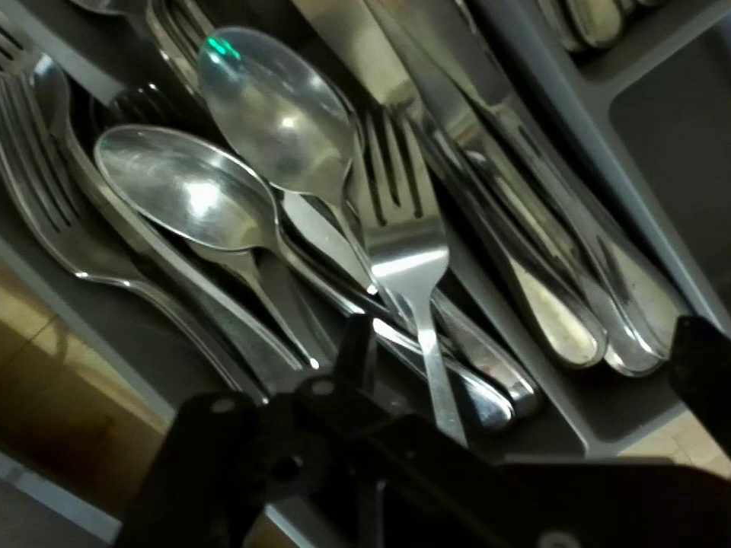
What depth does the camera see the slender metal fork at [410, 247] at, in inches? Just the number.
7.2
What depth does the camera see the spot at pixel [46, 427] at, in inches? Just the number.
10.7
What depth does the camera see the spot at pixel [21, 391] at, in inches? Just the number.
10.5
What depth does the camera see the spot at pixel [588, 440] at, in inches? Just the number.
8.1
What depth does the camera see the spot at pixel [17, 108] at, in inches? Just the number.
7.9
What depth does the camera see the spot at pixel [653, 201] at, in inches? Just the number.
7.0
